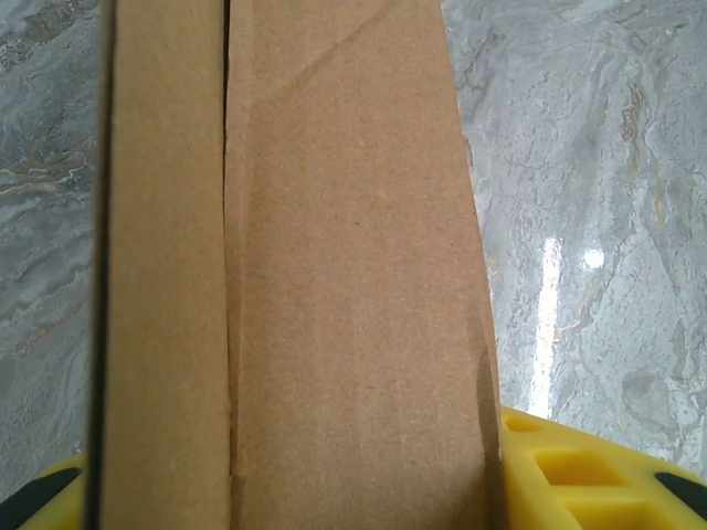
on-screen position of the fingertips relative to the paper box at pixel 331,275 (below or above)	below
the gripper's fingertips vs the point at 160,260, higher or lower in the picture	lower
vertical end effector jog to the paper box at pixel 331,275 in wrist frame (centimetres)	3.7 up
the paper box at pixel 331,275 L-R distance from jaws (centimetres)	0.6 left
